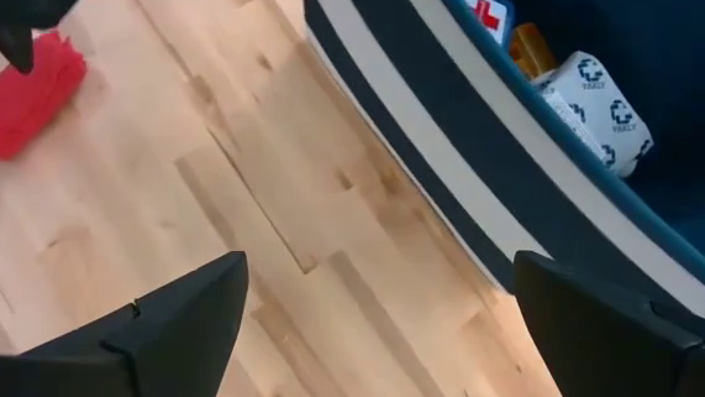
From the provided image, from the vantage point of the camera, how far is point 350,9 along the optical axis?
26.9 centimetres

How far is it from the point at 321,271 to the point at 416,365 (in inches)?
4.99

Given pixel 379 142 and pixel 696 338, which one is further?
pixel 379 142

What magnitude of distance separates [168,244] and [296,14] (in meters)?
0.265

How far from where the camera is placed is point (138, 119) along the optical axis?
0.372m

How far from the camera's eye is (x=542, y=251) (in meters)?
0.258

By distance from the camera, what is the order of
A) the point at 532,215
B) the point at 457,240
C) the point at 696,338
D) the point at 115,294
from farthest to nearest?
1. the point at 457,240
2. the point at 115,294
3. the point at 532,215
4. the point at 696,338

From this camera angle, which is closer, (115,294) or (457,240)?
(115,294)

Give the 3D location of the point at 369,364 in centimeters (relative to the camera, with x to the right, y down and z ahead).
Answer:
(1.6, 15.3, 36.7)

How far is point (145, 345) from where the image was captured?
0.197ft

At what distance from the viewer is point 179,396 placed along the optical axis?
0.070m

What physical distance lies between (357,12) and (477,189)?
0.142 m

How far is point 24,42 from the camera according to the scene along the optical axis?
27.9 centimetres

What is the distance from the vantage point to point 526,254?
0.349 feet

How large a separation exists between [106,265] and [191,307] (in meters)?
0.326

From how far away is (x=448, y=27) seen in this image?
0.178 metres

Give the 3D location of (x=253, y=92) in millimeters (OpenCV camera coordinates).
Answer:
(-97, -105, 398)

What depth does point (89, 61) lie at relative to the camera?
0.374 metres

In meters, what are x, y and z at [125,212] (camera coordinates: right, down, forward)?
(-0.201, 0.012, 0.353)

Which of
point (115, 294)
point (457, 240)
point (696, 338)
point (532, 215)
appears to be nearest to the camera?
point (696, 338)

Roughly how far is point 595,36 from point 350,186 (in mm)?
281

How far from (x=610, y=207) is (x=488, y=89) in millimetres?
73

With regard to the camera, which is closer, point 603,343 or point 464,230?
point 603,343
